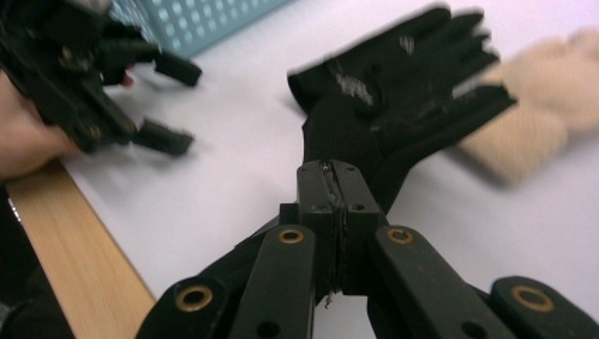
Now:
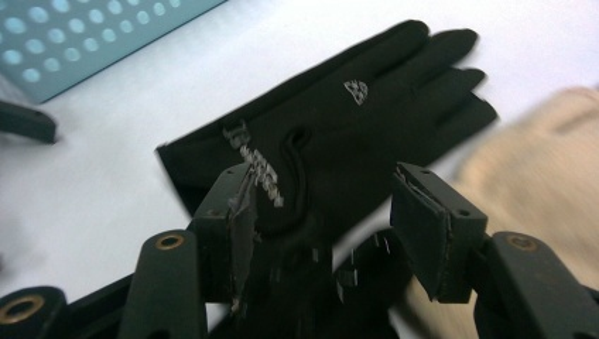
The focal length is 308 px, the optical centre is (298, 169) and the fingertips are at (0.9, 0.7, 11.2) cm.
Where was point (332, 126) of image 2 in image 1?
[395, 63]
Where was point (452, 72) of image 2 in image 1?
[467, 34]
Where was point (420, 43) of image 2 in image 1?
[444, 19]
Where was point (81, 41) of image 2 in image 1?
[207, 22]
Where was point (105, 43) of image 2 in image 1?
[219, 24]
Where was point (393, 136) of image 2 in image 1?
[434, 67]
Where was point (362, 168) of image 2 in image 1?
[417, 84]
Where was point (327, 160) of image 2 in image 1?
[395, 80]
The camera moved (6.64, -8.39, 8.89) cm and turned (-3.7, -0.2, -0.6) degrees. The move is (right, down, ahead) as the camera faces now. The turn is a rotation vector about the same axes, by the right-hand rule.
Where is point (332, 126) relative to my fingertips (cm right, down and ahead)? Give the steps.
In image 1: (395, 63)
Lens distortion: small
With the camera's turn undone = (395, 63) rotated by (3.7, 0.2, 0.6) degrees = (400, 41)
Disparity in y = 41 - 126 = -85 px
Pixels from centre = 41 - 169 = -128 px
Depth = (focal length × move down - pixels from centre × move ahead) / disparity = (308 × (-8.39) - (-128) × 8.89) / (-85) = (-2584.12 - (-1137.92)) / (-85) = -1446.2 / (-85) = 17.0 cm
Right of the camera = (x - centre x) × depth / focal length = (332 - 298) × 17.0 / 308 = 1.9 cm
Down from the camera = (y - centre y) × depth / focal length = (126 - 169) × 17.0 / 308 = -2.4 cm
Offset = (right, down, depth) - fingertips = (1.9, -2.4, 17.0) - (0.9, 0.7, 11.2) = (1.0, -3.1, 5.8) cm
Would closing now pinch that exact spot? no
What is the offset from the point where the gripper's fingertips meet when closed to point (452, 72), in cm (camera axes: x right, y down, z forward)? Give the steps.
In image 1: (467, 34)
Lens distortion: small
With the camera's turn undone = (467, 34) rotated by (3.7, 0.2, 0.6) degrees = (475, 11)
Disparity in y = 11 - 72 = -61 px
Pixels from centre = 11 - 169 = -158 px
Depth = (focal length × move down - pixels from centre × move ahead) / disparity = (308 × (-8.39) - (-158) × 8.89) / (-61) = (-2584.12 - (-1404.62)) / (-61) = -1179.5 / (-61) = 19.3 cm
Right of the camera = (x - centre x) × depth / focal length = (452 - 298) × 19.3 / 308 = 9.7 cm
Down from the camera = (y - centre y) × depth / focal length = (72 - 169) × 19.3 / 308 = -6.1 cm
Offset = (right, down, depth) - fingertips = (9.7, -6.1, 19.3) - (0.9, 0.7, 11.2) = (8.8, -6.8, 8.1) cm
Would closing now pinch that exact spot? no
